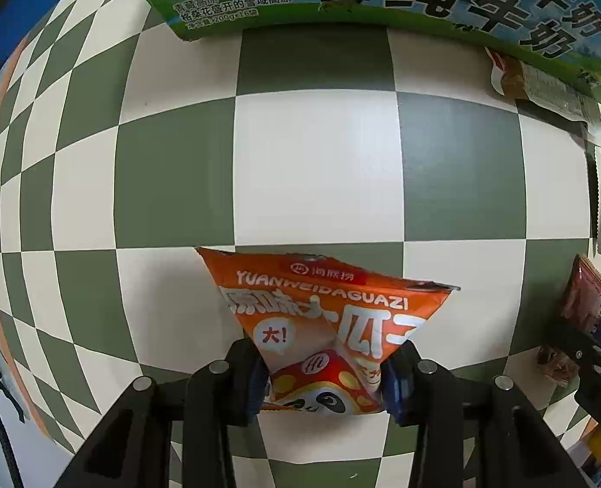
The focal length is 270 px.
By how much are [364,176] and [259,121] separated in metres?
0.049

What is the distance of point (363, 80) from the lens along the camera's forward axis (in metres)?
0.096

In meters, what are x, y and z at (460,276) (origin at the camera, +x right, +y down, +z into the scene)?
(0.070, 0.015, 0.102)

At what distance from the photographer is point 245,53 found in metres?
0.098

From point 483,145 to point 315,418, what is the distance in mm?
156

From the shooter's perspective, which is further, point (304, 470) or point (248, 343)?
point (304, 470)

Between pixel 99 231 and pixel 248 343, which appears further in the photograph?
pixel 99 231

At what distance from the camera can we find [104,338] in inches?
4.71

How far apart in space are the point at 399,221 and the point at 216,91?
98 millimetres

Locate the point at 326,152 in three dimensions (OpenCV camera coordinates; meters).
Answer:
(0.010, -0.036, 0.100)

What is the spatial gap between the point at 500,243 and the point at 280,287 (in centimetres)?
10.1

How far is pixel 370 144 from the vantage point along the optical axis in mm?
99

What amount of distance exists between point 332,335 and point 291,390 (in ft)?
0.086

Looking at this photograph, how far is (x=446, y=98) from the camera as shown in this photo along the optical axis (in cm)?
9.4

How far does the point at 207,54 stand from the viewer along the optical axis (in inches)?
3.89

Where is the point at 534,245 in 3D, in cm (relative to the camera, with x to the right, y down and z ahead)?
(11.9, 0.0, 9.7)

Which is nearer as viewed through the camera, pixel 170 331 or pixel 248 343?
pixel 248 343

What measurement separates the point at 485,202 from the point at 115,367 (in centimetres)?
22.1

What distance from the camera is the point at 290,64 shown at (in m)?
0.097

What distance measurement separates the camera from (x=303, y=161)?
102mm

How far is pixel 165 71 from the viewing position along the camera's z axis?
10.1cm
